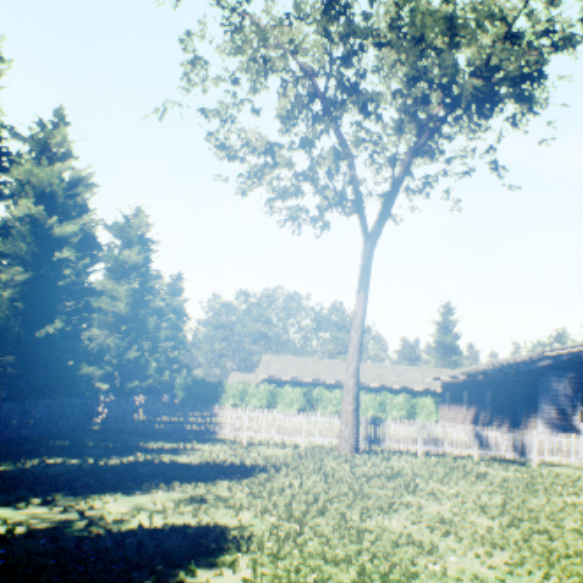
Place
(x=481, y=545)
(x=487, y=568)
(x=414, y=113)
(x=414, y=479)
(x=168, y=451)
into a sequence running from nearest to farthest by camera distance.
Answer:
1. (x=487, y=568)
2. (x=481, y=545)
3. (x=414, y=479)
4. (x=168, y=451)
5. (x=414, y=113)

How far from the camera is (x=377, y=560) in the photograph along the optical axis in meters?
7.60

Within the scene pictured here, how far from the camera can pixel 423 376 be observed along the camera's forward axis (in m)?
55.0

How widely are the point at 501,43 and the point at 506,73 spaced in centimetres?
641

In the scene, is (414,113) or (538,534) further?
(414,113)

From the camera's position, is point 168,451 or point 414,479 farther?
point 168,451

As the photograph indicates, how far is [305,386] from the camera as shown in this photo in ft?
174

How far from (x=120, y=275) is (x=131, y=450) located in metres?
22.5

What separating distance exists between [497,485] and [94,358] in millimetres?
20678

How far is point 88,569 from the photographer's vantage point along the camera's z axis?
21.9 feet

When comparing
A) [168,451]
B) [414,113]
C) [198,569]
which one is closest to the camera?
[198,569]

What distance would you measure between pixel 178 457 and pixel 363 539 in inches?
382

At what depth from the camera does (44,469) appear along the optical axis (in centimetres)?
1332

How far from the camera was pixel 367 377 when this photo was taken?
5318 cm

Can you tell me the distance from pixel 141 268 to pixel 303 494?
2975 centimetres

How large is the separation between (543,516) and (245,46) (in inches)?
761

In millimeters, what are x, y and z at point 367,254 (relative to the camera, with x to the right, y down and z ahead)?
(3236, -1565, 23444)

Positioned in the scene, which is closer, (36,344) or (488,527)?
(488,527)

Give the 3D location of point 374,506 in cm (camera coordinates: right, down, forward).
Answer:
(173, 438, 1162)

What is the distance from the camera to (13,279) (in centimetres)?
2177

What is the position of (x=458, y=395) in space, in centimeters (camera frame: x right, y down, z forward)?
(1269, 779, 4203)

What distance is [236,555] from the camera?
753 cm

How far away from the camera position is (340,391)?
50.9 metres
